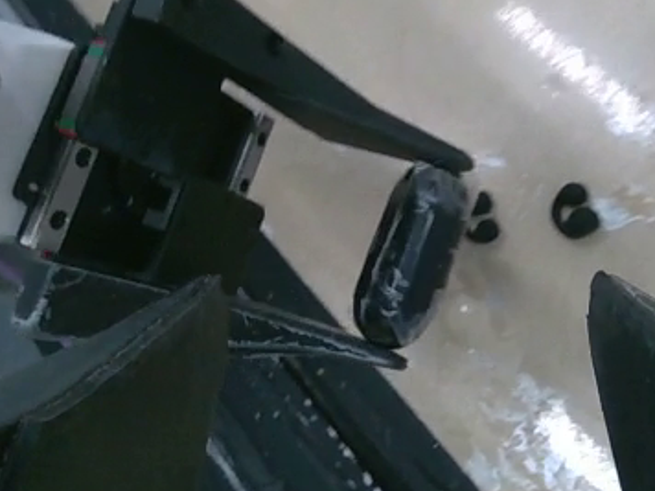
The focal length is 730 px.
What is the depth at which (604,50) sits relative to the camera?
34.6cm

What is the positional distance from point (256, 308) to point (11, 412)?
0.16 meters

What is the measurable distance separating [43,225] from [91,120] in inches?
1.33

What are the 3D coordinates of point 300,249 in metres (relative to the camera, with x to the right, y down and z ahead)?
(-0.014, 0.002, 0.419)

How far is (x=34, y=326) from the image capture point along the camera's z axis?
0.21m

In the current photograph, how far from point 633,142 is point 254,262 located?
0.22 metres

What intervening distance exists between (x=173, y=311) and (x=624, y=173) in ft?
0.90

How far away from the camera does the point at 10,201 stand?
0.713ft

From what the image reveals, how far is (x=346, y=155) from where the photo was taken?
411mm

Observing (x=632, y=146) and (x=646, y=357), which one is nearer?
(x=646, y=357)

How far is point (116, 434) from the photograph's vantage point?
9.8cm

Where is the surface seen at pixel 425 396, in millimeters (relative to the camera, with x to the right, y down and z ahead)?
(51, 77, 372)

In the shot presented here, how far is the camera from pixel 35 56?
0.674 ft

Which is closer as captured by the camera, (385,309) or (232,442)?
(385,309)

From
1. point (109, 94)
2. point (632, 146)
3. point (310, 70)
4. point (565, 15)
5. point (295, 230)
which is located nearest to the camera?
point (109, 94)

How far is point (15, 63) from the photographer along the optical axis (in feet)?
0.65

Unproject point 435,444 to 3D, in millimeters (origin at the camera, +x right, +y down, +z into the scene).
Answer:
(55, 100, 367)

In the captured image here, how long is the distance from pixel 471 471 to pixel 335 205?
15.9 centimetres

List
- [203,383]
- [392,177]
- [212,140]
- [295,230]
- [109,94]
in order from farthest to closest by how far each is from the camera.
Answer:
[295,230] > [392,177] > [212,140] > [109,94] > [203,383]

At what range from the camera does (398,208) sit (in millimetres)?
246

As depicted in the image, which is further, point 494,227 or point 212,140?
point 494,227

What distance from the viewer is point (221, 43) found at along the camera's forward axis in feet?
0.74

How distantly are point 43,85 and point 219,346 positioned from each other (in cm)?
11.0
